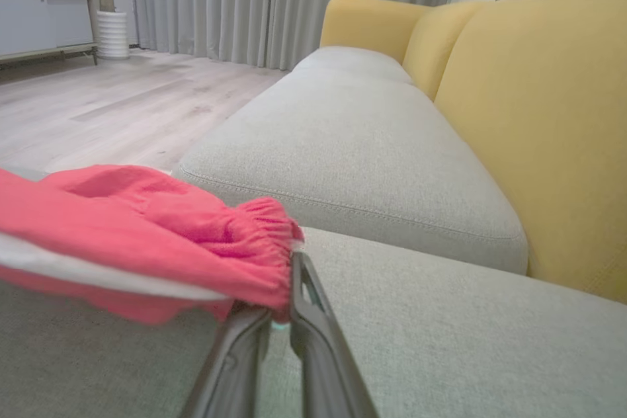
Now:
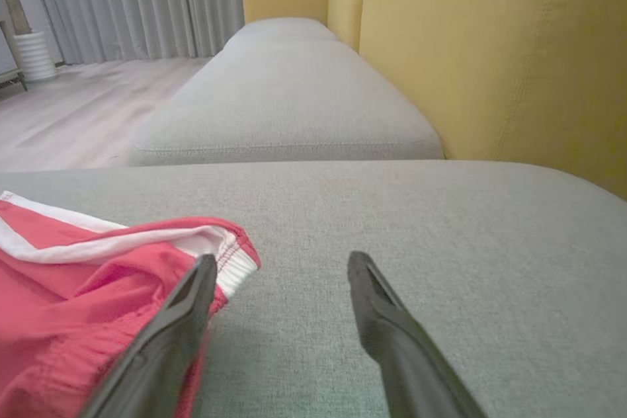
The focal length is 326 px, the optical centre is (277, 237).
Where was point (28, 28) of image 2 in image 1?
[113, 7]
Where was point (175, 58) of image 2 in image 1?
[243, 64]
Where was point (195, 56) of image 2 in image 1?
[263, 66]
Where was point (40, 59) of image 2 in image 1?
[116, 38]
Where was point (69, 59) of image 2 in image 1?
[143, 43]
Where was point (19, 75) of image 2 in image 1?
[93, 48]
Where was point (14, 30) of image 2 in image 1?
[99, 6]
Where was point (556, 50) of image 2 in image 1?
out of view
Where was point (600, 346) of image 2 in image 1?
out of view
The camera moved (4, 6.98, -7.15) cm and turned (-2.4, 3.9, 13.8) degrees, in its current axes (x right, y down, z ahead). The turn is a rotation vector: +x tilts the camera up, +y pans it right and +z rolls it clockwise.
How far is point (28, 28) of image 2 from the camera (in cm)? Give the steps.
In image 1: (113, 7)
Lens distortion: too large to triangulate
Depth by eye ≈ 267.4 cm
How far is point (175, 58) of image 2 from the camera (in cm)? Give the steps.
In image 1: (243, 64)
Lens distortion: small
Without the rotation = (243, 64) rotated by (2.4, -3.9, -13.8) degrees = (176, 60)
Shift in y = 60 - 58 = 2 px, too small to triangulate
Depth by eye ≈ 337.2 cm
